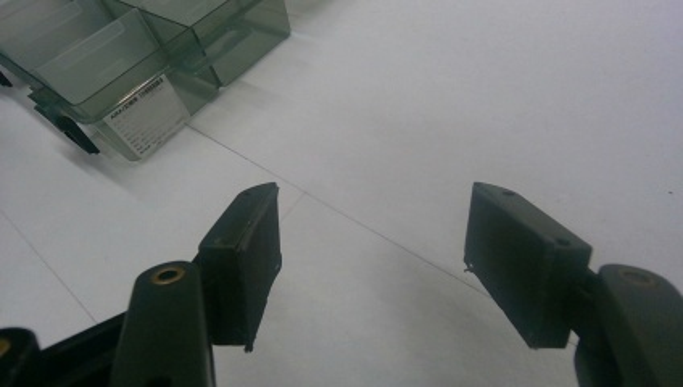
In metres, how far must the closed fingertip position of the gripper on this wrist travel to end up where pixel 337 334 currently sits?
0.046

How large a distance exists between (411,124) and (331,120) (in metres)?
0.041

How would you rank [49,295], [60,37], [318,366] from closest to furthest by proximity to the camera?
[318,366], [49,295], [60,37]

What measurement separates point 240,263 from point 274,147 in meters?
0.115

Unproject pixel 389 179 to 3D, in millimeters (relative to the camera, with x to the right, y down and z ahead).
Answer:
(21, -6, 155)

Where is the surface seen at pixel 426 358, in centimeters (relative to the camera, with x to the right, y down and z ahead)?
(2.8, 5.5, 11.6)

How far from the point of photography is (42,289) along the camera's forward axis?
150 millimetres

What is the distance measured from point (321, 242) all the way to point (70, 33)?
0.673 feet

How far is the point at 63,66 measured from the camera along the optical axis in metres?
0.174

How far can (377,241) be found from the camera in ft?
0.461

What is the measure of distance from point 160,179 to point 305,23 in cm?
13.7

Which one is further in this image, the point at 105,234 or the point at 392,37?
the point at 392,37

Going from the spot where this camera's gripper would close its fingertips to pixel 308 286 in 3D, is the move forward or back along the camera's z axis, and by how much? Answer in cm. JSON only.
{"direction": "forward", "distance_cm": 2.3}

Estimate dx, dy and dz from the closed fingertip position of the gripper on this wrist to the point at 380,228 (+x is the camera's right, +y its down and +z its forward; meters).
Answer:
(0.008, 0.008, 0.031)

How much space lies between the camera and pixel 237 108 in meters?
0.195

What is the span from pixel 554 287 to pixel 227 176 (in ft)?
0.468

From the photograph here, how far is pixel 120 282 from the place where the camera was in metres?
0.147

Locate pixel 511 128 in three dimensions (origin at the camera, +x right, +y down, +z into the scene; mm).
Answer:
(79, -30, 161)

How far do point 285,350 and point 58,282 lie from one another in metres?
0.108

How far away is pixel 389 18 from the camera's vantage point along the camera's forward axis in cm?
22.1

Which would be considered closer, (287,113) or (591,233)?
(591,233)

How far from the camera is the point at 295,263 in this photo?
0.141 m

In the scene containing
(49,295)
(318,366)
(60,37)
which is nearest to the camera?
(318,366)

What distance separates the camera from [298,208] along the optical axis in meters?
0.154

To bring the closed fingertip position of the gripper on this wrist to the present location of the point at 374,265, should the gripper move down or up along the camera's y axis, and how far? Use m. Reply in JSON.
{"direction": "down", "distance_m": 0.021}

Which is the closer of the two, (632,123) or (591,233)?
(591,233)

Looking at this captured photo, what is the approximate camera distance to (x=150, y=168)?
0.590ft
